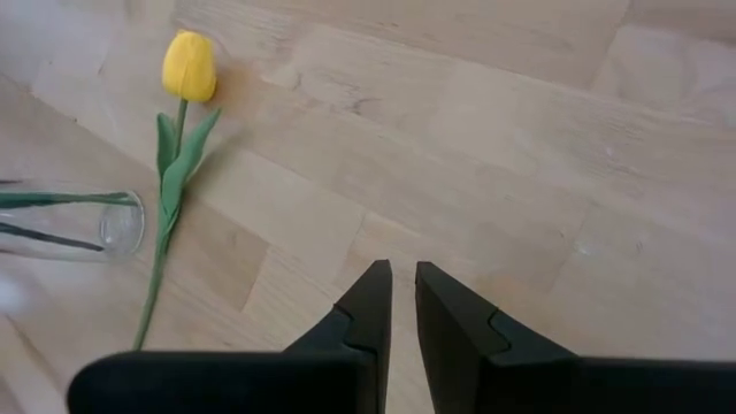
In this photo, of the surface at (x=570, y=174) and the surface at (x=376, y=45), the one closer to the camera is the surface at (x=570, y=174).
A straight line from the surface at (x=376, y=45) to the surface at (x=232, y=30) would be twelve centimetres long.
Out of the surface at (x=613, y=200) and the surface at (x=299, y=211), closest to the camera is the surface at (x=613, y=200).
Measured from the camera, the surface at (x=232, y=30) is twenty-seven centimetres away.
